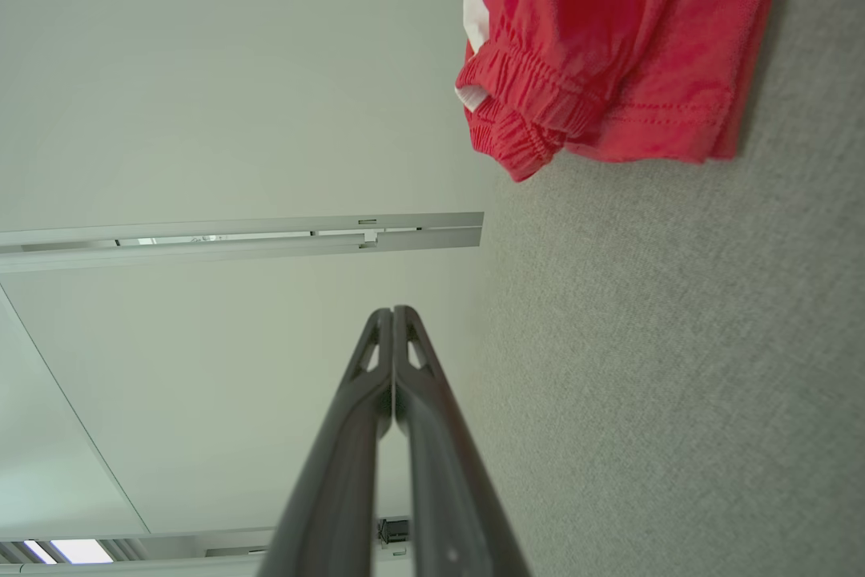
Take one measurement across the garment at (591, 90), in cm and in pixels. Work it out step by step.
True size ≈ 12.7 cm
Endpoints: (456, 90), (747, 90)
Apparent size = 747 − 456 = 291 px
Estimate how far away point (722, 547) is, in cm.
14.1
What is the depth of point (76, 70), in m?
0.606
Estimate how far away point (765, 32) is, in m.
0.114
